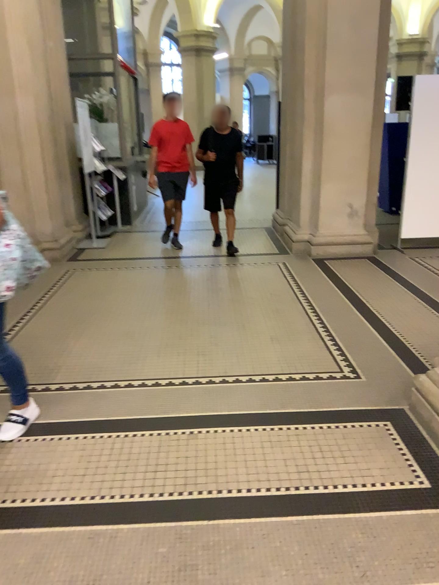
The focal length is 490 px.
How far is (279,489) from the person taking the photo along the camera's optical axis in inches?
79.5

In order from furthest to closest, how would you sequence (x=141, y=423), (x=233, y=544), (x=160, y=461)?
(x=141, y=423) > (x=160, y=461) > (x=233, y=544)

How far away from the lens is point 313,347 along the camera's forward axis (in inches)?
131

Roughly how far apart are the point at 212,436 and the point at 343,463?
24.5 inches

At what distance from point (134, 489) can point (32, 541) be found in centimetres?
42

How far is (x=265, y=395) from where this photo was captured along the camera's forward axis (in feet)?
8.96

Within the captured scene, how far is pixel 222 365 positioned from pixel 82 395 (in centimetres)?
87

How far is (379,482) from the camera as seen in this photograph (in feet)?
6.68

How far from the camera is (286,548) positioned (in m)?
1.74

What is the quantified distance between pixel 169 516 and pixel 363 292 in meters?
3.00

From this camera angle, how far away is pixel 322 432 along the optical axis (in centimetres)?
240

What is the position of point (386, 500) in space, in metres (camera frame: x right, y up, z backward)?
(0.67, -0.85, -1.95)

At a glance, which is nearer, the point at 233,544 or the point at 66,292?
the point at 233,544

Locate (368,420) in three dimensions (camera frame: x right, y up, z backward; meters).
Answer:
(0.76, -0.68, -2.48)

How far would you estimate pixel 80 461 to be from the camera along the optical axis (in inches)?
87.4

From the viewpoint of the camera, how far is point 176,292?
4.48 meters

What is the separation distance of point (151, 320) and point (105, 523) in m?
2.10

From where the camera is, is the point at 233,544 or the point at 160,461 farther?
the point at 160,461

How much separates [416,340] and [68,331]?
251cm

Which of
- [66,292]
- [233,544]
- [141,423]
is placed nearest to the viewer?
[233,544]

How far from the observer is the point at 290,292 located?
14.5 ft

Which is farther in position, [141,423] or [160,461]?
[141,423]

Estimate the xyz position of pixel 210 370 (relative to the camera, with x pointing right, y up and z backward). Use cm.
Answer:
(-5, -53, -305)
